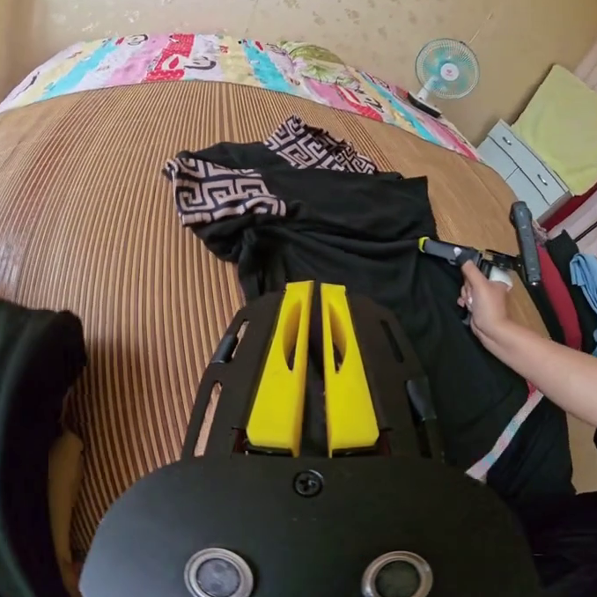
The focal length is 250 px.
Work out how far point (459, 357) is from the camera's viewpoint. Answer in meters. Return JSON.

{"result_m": 0.340}

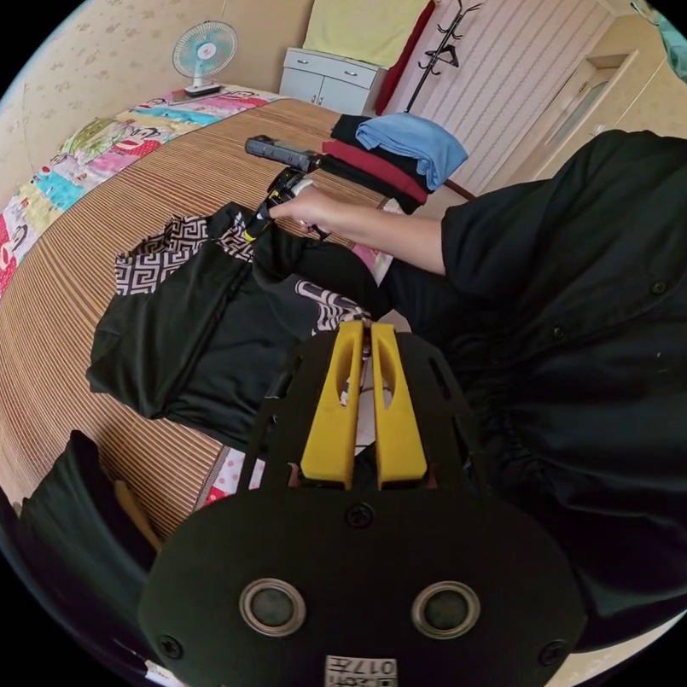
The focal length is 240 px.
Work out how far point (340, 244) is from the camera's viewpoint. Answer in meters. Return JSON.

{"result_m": 0.553}

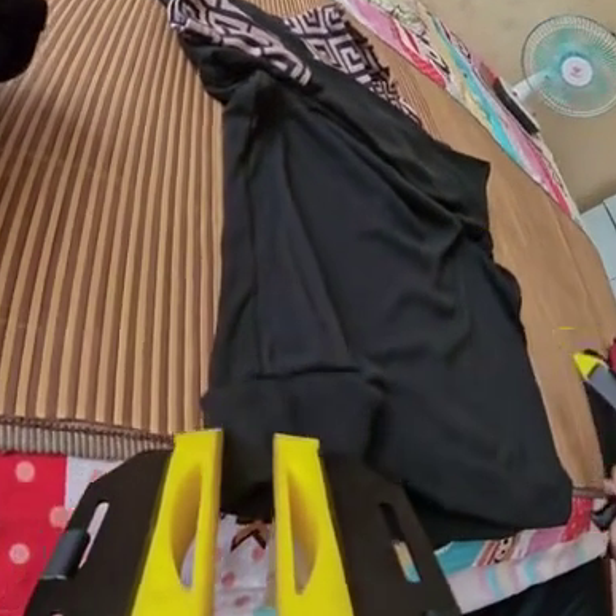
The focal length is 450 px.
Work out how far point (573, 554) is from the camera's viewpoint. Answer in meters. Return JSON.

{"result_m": 0.542}

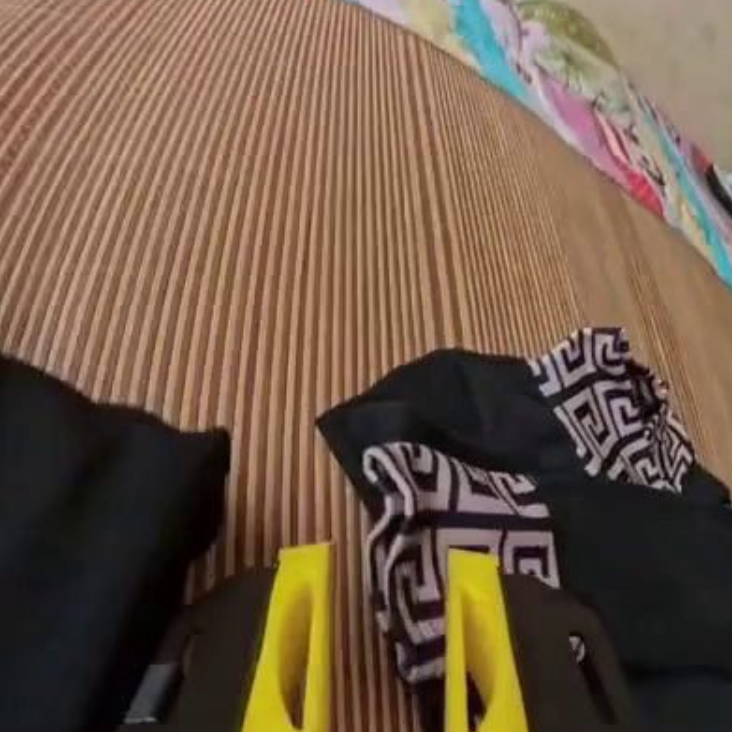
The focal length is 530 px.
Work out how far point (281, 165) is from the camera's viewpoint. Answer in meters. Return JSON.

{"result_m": 0.415}

